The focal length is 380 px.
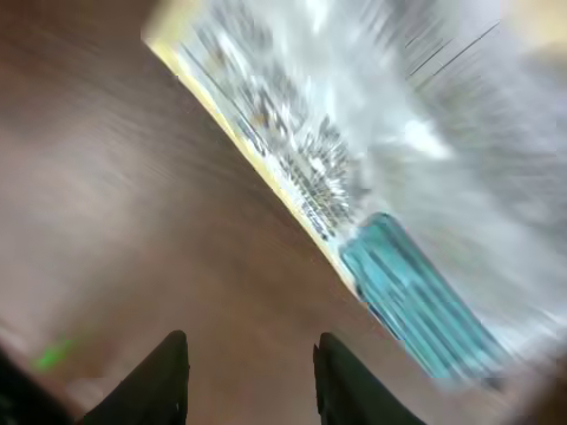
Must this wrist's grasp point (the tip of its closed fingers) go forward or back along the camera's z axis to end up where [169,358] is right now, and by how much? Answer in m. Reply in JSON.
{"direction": "back", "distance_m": 0.020}

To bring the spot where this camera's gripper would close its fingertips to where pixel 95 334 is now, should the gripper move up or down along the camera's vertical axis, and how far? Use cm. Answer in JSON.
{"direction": "down", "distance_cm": 6.1}

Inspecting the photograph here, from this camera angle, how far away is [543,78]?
13.6cm

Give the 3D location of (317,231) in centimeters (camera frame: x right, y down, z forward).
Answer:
(1.6, 0.9, 18.6)

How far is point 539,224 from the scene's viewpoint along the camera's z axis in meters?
0.151

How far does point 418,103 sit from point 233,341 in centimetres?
16.7

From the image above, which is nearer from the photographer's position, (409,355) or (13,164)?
(409,355)

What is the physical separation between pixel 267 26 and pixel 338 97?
43 mm

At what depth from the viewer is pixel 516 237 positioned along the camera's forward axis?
0.156 m

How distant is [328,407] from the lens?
0.081m

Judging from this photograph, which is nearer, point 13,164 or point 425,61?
point 425,61

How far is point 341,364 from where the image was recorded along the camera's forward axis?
0.075 m

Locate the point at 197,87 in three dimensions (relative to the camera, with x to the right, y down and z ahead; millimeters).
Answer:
(-42, -61, 183)

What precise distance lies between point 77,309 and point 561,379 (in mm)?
298

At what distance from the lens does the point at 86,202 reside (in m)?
0.239

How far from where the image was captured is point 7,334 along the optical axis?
0.344 meters

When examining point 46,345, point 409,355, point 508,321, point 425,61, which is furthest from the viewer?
point 46,345

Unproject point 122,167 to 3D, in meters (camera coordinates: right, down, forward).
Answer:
(-0.095, -0.027, 0.218)

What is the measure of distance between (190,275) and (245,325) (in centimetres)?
4.4

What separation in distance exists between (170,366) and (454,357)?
0.152 meters

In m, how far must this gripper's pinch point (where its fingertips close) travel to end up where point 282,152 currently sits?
0.105

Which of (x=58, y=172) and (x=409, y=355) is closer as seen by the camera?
(x=409, y=355)

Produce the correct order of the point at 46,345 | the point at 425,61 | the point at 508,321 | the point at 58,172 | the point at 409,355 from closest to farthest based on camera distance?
the point at 425,61 → the point at 508,321 → the point at 409,355 → the point at 58,172 → the point at 46,345

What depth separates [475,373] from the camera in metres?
0.181

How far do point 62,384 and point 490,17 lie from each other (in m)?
0.406

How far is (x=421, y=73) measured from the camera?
148 millimetres

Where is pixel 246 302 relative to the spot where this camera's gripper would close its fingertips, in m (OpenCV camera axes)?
(-0.013, 0.017, 0.123)
